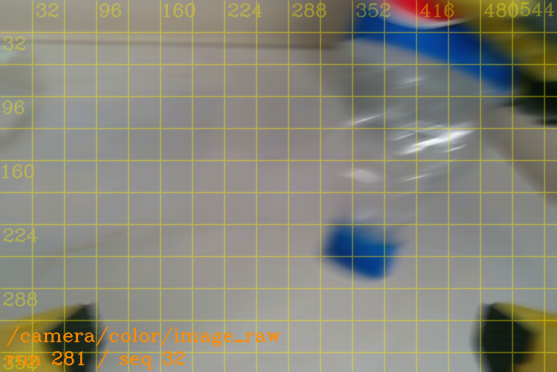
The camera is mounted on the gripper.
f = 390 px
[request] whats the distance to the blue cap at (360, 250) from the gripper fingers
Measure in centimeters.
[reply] 7.8 centimetres
